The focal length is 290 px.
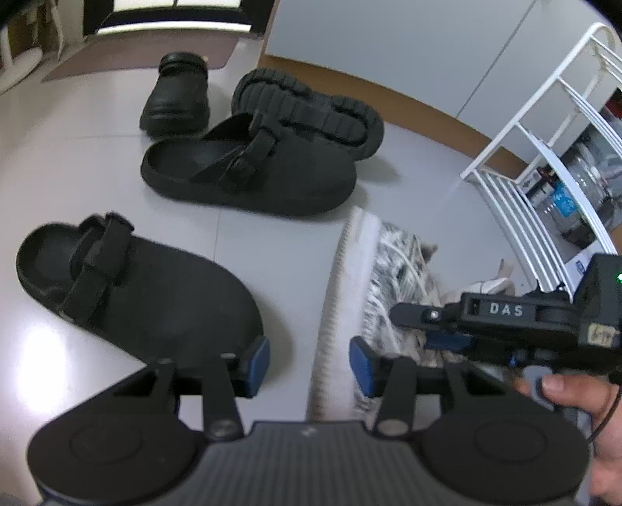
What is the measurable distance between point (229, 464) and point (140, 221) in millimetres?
341

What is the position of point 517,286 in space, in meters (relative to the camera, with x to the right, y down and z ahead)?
(0.425, 0.026, 0.478)

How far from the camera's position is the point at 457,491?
0.119 ft

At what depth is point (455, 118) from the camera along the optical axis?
60.0cm

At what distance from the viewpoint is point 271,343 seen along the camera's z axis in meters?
0.29

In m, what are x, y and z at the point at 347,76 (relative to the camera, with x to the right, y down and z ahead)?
(0.083, -0.430, 0.519)

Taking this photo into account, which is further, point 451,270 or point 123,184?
point 451,270

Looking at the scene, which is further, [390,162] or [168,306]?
[390,162]

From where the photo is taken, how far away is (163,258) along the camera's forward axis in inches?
8.90

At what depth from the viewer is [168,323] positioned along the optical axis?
19.9 centimetres

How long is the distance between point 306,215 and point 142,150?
0.28 meters

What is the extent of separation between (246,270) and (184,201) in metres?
0.13

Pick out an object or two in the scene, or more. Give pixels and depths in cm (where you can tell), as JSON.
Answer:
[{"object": "black clog", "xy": [156, 288], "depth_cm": 20.4}, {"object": "white wire rack", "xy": [544, 136]}, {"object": "small black shoe", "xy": [179, 101], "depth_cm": 34.2}, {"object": "overturned chunky-soled shoe", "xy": [307, 105], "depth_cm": 39.4}]

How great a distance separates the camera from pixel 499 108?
54.8 cm

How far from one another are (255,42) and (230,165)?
0.81 meters

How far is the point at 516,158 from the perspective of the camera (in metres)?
0.69

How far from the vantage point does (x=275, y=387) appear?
26.7cm

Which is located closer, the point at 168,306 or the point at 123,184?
the point at 168,306
